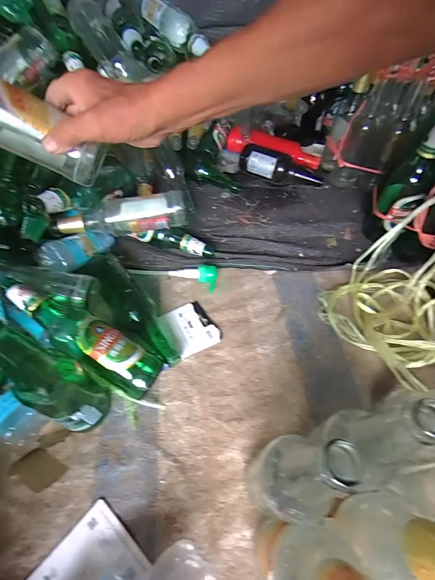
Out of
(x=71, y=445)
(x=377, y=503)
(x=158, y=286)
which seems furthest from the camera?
(x=158, y=286)

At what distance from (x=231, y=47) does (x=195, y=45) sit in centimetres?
54.5

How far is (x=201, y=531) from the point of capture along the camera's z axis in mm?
353

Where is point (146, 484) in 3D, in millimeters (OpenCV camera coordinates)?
(-96, 261, 385)

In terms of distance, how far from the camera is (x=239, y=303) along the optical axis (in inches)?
22.22

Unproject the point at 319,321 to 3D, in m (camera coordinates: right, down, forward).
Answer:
(0.191, 0.059, 0.537)

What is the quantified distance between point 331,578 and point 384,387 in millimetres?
345

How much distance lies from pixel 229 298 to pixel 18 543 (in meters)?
0.454

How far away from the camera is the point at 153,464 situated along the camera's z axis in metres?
0.398

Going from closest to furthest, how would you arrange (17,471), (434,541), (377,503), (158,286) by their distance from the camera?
(434,541)
(377,503)
(17,471)
(158,286)

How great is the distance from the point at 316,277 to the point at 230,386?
11.63 inches

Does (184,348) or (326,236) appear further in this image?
(326,236)

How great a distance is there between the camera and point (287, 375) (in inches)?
18.61

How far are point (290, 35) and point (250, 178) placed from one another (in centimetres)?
55.7

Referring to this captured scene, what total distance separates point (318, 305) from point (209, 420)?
11.56 inches

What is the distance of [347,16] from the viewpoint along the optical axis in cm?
23.8

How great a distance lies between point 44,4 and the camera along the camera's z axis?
0.655 metres

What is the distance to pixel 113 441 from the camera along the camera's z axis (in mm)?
418

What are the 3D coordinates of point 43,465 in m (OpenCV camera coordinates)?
(-0.220, 0.222, 0.362)

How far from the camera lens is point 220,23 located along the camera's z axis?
81.3 cm

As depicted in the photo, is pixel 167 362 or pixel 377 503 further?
pixel 167 362

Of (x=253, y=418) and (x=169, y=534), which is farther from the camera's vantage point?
(x=253, y=418)

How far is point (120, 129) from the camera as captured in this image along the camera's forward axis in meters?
0.309
